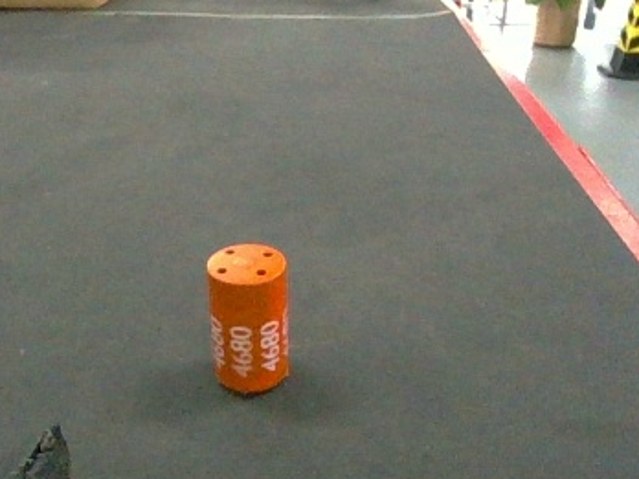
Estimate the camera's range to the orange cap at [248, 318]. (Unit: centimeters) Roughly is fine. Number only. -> 40
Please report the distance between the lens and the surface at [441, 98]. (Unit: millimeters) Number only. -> 979
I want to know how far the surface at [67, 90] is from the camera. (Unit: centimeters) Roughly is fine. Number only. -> 98
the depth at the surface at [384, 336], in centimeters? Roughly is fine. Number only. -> 49
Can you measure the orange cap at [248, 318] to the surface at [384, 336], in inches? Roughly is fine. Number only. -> 5
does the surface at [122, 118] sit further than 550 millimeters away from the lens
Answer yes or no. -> Yes.
